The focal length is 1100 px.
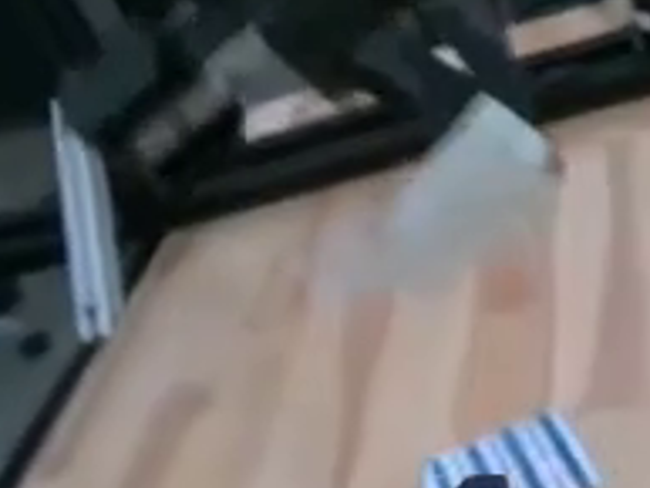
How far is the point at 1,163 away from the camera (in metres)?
4.01

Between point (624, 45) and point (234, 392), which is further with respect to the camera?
point (624, 45)

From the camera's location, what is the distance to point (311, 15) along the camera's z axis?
0.29m

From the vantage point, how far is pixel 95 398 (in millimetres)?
615

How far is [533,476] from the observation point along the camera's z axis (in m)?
0.41

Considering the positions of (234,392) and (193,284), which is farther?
(193,284)

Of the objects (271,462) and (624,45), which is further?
(624,45)

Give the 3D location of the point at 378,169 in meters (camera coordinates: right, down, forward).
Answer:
(0.037, -0.047, 0.717)

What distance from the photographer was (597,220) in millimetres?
552

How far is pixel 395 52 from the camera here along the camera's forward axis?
0.963ft

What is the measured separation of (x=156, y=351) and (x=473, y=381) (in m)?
0.22

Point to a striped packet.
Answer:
[513, 466]

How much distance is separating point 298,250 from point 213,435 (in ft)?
0.54

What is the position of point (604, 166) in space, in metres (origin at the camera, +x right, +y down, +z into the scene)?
(0.155, -0.044, 0.598)

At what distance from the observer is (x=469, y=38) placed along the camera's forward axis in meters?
0.29

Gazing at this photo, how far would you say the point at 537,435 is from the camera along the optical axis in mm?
429

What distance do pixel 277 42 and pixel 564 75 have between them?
412mm

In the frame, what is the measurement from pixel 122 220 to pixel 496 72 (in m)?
0.49
